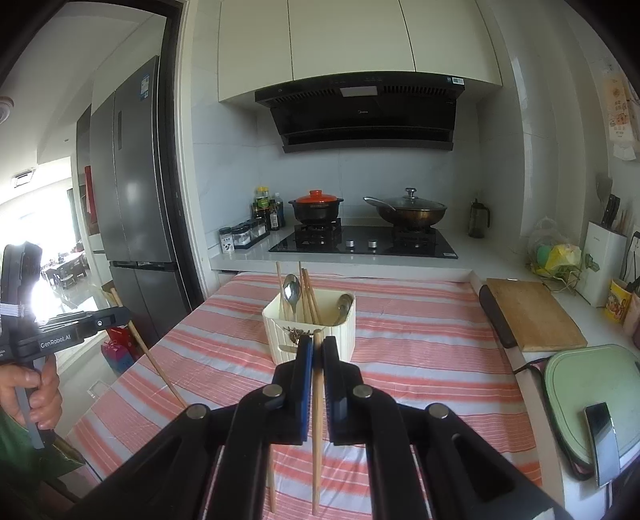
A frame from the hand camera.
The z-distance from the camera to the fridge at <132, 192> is 0.915 m.
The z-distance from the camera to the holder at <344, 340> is 0.423 m.
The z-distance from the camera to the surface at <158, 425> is 0.322 m.
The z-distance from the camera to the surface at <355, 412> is 0.071 m.
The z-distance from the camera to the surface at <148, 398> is 0.379 m.
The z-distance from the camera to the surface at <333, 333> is 0.401 m.
